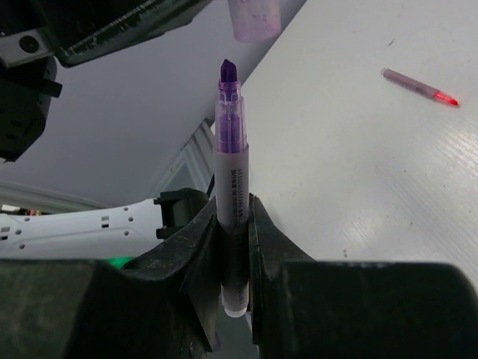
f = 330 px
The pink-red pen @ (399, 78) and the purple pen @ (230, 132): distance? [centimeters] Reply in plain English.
The distance separating the pink-red pen @ (399, 78) and the purple pen @ (230, 132) is roughly 37.4 cm.
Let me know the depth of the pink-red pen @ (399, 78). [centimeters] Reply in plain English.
Looking through the camera, the pink-red pen @ (399, 78) is about 40.1 cm away.
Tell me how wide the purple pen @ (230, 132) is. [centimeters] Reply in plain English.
In reality, the purple pen @ (230, 132) is 1.1 cm wide.
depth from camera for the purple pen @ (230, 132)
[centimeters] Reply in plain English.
The distance from the camera to the purple pen @ (230, 132) is 9.4 cm.
